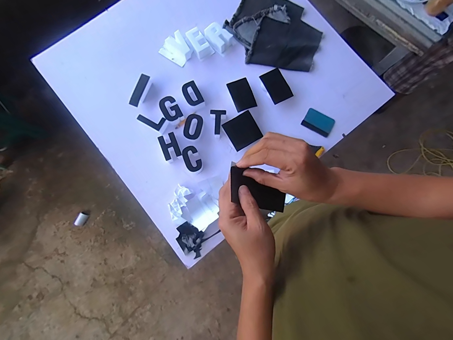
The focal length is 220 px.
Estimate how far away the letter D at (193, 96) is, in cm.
75.0
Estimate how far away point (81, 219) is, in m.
1.377
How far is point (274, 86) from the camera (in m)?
0.745
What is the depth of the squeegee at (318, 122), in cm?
77.2
